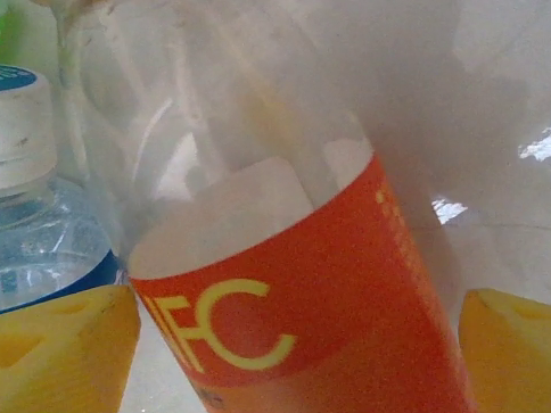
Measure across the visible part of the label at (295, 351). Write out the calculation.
Real size ≈ 4.6 cm
Opposite edges: (201, 398), (430, 285)
Apparent size = √((430 − 201)² + (398 − 285)²) = 255 px
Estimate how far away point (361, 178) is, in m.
0.076
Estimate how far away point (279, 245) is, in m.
0.067
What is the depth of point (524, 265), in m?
0.121
